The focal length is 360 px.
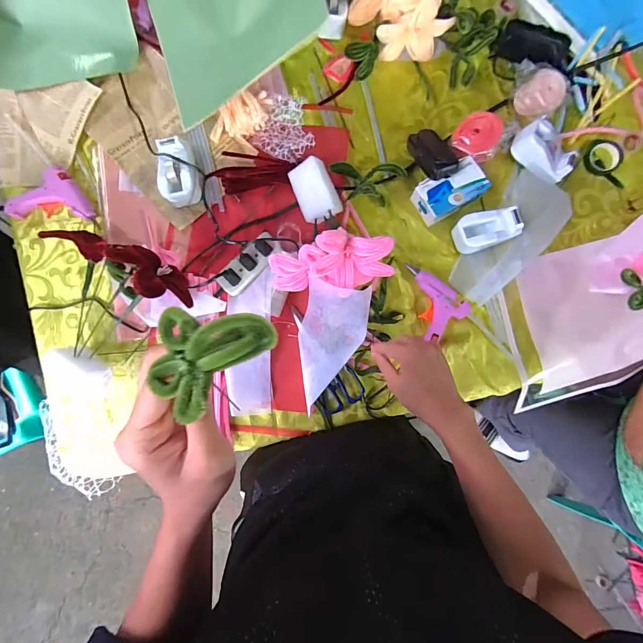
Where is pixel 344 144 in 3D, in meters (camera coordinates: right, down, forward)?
(0.039, -0.299, 0.605)

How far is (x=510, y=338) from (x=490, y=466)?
0.272m

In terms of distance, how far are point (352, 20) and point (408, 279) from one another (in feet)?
1.451

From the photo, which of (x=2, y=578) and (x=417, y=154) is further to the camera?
(x=2, y=578)

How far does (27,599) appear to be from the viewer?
47.43 inches

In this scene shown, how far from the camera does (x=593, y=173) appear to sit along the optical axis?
0.619 meters

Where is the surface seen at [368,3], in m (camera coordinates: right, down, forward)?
(0.076, -0.516, 0.580)

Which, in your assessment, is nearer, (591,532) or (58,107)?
(58,107)

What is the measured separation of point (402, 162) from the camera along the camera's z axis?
2.011 ft

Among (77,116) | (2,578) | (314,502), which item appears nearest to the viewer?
(314,502)

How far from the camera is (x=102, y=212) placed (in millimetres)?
582

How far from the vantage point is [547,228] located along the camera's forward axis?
1.916ft

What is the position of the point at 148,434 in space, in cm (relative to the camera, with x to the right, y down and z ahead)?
(-9.9, 6.5, 20.6)

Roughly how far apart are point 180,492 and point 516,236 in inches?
22.99

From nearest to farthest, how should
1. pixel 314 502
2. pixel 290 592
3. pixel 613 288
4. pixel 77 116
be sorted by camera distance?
pixel 290 592, pixel 314 502, pixel 613 288, pixel 77 116

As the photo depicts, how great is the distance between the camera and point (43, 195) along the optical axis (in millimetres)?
563

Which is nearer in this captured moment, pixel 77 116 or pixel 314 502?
pixel 314 502

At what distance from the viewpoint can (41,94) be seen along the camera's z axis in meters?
0.577

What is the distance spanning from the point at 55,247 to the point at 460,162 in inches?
26.19

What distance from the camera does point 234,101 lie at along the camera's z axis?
1.825 ft

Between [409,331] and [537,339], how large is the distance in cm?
21.2

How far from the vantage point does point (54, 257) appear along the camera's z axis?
580mm

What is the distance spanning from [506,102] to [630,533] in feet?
3.189
